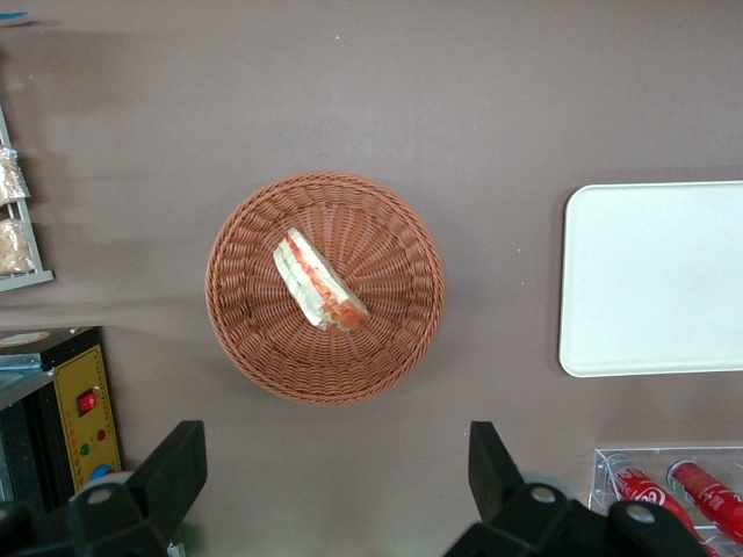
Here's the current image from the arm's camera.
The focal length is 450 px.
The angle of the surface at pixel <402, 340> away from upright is 42 degrees.
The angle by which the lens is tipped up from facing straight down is 10 degrees.
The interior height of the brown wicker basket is 0.045 meters.
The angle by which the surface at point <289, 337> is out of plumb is 88 degrees.
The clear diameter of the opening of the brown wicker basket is 0.272 meters.
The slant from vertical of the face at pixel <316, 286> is 41 degrees.
